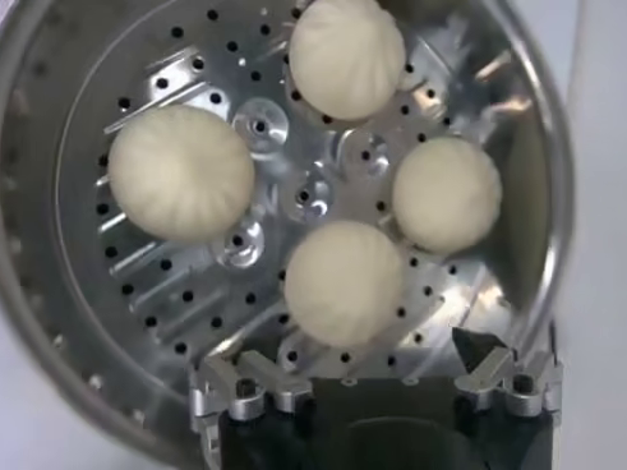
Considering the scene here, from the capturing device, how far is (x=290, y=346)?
0.917 feet

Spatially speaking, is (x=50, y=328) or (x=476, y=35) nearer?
(x=50, y=328)

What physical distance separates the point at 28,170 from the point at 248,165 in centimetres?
10.8

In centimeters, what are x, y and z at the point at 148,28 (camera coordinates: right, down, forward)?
(-9.7, -12.2, 26.1)

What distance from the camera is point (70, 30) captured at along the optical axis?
0.224m

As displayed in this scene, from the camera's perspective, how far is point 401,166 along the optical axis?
0.270m

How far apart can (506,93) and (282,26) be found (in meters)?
0.150

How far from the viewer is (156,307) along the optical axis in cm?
25.8

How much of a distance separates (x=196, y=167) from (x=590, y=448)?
39.8 centimetres

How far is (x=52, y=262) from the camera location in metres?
0.235

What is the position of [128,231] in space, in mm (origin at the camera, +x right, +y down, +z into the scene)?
(-107, -2, 257)

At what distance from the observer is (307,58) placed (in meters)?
0.244

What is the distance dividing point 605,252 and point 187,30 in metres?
0.383

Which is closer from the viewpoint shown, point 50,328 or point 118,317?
point 50,328

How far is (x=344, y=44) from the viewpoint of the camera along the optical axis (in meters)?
0.235

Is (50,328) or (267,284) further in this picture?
(267,284)

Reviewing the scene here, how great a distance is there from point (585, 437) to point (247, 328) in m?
0.316

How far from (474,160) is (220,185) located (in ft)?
0.498

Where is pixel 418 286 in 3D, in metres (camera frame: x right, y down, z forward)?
(0.072, 0.035, 0.283)

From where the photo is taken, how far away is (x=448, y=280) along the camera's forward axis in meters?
0.285

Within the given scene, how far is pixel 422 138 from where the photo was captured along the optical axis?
0.956ft
